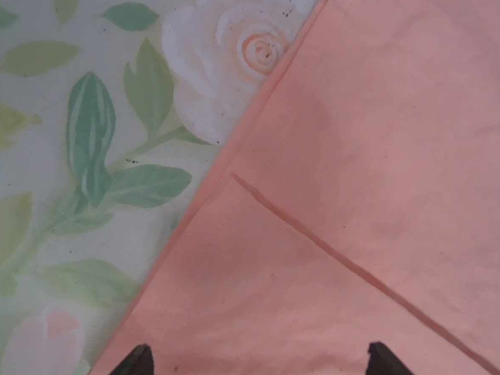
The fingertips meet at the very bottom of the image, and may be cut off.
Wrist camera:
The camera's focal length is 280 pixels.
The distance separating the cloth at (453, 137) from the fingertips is 19.4cm.
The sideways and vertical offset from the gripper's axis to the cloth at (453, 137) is 13.6cm right and 3.6cm up.
